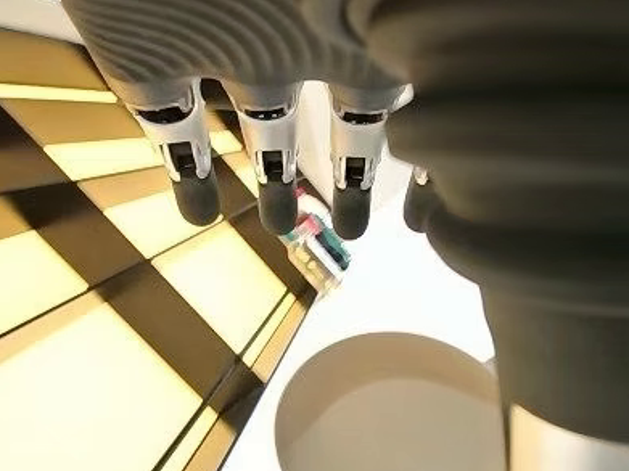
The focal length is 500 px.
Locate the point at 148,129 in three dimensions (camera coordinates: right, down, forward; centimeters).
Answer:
(-4.7, -2.9, 14.7)

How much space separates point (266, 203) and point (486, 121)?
0.446 ft

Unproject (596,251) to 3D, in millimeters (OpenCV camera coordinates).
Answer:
(32, 2, 58)

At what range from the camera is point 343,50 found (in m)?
0.09

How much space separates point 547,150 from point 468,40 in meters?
0.01

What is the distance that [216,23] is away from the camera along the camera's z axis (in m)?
0.08

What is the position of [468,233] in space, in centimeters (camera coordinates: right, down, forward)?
(2.0, 0.0, 6.7)

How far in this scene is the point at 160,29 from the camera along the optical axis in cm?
8.6

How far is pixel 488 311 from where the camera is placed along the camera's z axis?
7.2 cm

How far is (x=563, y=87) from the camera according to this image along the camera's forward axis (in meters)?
0.06

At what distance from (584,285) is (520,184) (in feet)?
0.04

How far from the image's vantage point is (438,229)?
0.07m

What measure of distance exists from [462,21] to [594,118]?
0.67 inches

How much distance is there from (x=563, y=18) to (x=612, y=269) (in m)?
0.03

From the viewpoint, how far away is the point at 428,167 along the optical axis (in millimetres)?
68

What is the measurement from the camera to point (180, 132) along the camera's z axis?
0.485 feet

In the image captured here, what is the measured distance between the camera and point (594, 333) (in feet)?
0.20
